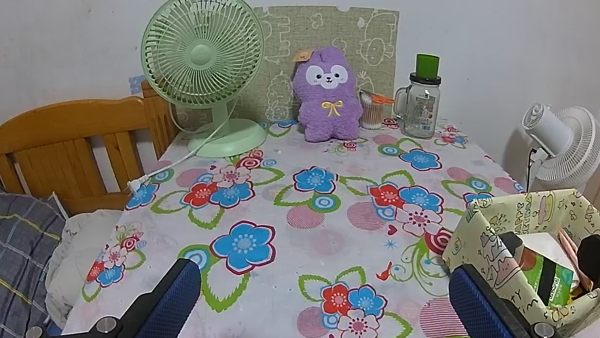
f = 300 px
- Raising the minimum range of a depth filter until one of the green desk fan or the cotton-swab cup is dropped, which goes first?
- The green desk fan.
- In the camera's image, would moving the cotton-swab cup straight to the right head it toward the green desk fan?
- No.
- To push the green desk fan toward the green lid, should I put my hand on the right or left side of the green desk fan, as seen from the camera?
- Left.
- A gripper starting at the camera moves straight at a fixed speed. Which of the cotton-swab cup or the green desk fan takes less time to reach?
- The green desk fan.
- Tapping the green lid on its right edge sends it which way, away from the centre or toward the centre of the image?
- Toward the centre.
